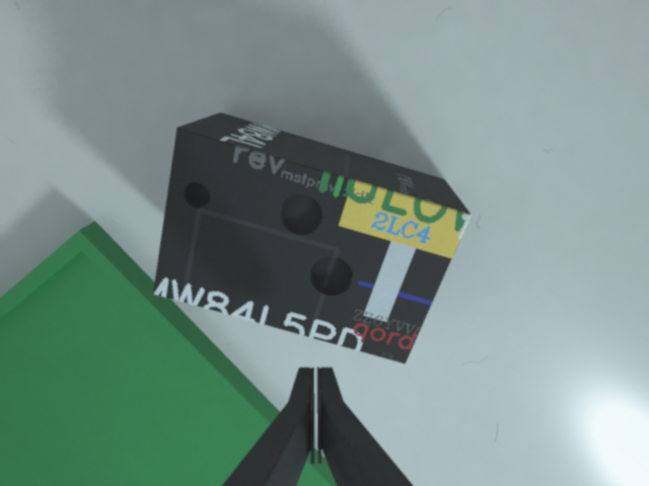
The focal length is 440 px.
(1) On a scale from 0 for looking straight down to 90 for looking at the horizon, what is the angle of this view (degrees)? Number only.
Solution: 23
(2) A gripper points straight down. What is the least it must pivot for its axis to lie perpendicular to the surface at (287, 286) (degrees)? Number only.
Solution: 0
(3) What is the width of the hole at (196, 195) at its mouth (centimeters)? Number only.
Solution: 1
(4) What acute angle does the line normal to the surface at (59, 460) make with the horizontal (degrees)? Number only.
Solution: 90
